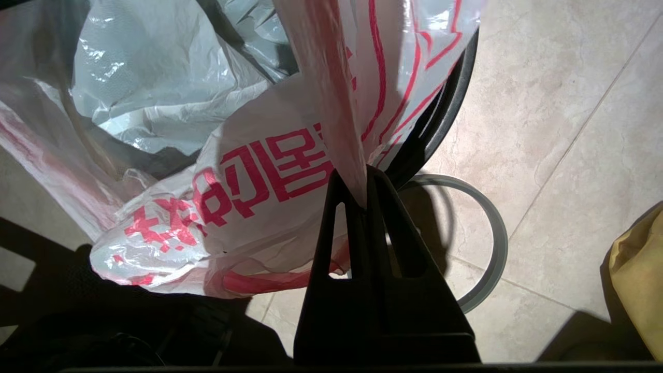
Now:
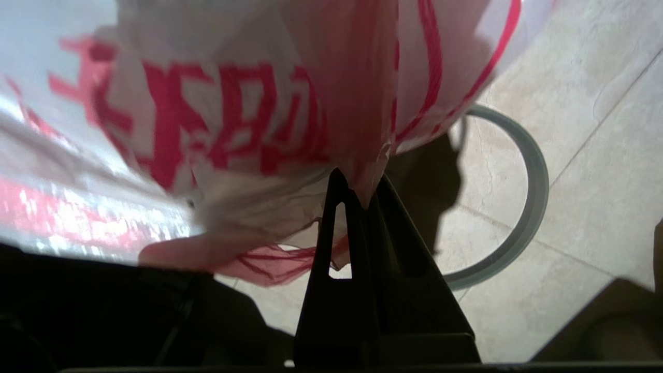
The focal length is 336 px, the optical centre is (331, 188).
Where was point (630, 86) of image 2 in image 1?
[558, 162]
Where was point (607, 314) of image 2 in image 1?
[575, 344]
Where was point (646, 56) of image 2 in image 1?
[565, 141]
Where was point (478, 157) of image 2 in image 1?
[452, 215]
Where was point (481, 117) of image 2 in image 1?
[451, 186]
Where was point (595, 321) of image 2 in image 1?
[566, 350]
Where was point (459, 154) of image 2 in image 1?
[437, 213]
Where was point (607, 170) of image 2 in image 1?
[553, 223]
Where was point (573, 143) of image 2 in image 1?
[523, 203]
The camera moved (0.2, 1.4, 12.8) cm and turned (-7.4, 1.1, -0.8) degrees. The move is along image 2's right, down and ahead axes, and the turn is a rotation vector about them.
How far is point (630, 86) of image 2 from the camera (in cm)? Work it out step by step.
Match in image 1: (558, 162)
Lens distortion: small
Corrected for the turn = (558, 162) rotated by (7.4, -1.1, 0.8) degrees = (553, 121)
Disparity in x = 553 - 630 = -77 px
Pixels from centre = 553 - 331 = 222 px
Depth = (focal length * move right - pixels from centre * move ahead) / disparity = (336 * 0.2 - 222 * 12.8) / (-77) = (67.2 - 2841.6) / (-77) = -2774.4 / (-77) = 36.0 cm
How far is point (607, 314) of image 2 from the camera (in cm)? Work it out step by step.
Match in image 1: (575, 344)
Lens distortion: small
Corrected for the turn = (575, 344) rotated by (7.4, -1.1, 0.8) degrees = (552, 295)
Disparity in x = 552 - 607 = -55 px
Pixels from centre = 552 - 331 = 221 px
Depth = (focal length * move right - pixels from centre * move ahead) / disparity = (336 * 0.2 - 221 * 12.8) / (-55) = (67.2 - 2828.8) / (-55) = -2761.6 / (-55) = 50.2 cm
